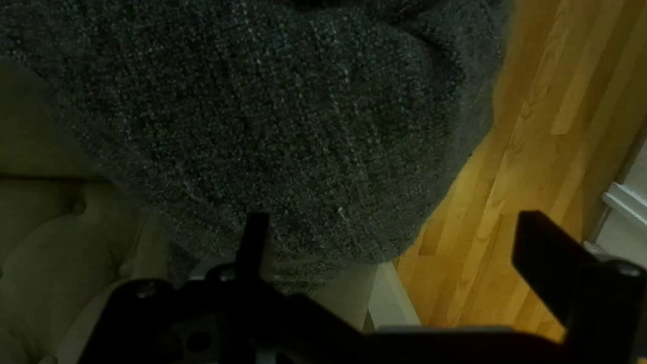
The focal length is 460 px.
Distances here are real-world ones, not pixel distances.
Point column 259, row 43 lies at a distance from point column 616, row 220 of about 150cm.
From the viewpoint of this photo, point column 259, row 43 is 22cm away.
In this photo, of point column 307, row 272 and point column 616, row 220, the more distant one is point column 616, row 220.
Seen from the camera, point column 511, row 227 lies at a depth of 139cm.
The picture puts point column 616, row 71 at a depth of 117cm.
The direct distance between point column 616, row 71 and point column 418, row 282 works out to 79cm.
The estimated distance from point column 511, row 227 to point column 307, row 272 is 120cm.
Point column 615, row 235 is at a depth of 141cm.
